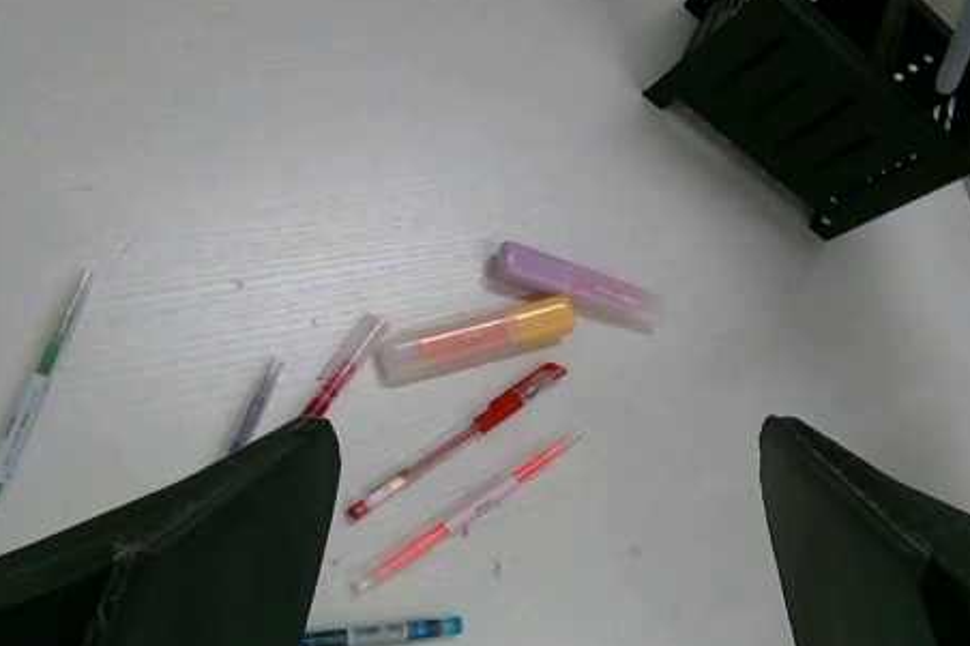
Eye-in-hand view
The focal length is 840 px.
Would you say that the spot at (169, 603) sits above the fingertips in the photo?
no
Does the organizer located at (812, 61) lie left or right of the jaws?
right
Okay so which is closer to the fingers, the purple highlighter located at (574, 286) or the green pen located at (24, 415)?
the green pen
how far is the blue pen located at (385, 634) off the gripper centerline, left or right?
left 89 mm
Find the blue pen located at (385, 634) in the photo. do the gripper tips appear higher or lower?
higher
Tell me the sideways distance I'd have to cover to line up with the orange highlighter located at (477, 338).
left 50 mm
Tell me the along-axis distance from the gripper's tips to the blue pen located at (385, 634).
65 mm
